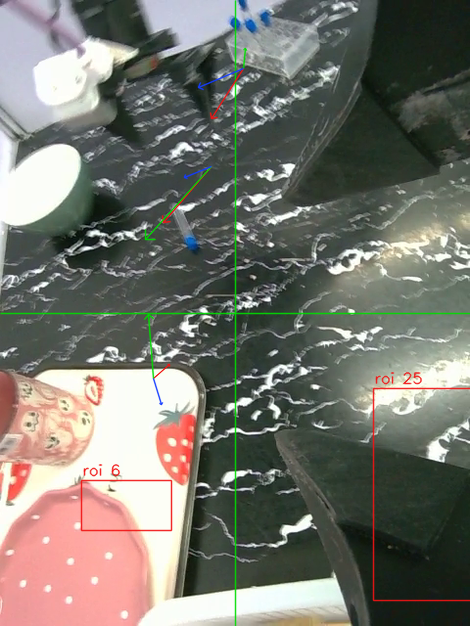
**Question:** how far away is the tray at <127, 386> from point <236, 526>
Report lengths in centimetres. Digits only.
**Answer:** 20.1

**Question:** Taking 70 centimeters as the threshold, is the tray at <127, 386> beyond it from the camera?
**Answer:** no

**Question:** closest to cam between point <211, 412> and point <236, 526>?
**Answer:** point <236, 526>

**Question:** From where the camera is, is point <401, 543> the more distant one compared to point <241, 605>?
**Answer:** no

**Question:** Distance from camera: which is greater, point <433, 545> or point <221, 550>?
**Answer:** point <221, 550>

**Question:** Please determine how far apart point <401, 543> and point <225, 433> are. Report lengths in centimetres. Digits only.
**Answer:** 34.3

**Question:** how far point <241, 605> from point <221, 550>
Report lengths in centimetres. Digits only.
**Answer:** 11.7

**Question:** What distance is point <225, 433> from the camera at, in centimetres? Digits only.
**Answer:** 40.4

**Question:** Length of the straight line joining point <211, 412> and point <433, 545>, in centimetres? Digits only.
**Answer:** 35.8

